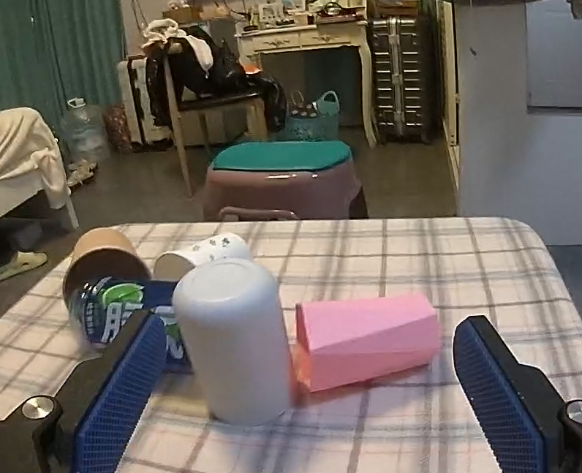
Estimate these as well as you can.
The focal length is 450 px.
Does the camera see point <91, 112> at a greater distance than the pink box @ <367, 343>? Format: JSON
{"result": true}
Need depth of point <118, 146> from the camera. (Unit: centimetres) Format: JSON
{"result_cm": 304}
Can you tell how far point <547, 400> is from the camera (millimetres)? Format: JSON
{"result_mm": 76}
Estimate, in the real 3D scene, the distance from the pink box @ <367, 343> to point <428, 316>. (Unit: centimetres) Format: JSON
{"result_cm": 5}
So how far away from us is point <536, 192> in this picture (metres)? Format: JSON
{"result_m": 1.25}
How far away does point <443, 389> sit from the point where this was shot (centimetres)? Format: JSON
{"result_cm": 30}
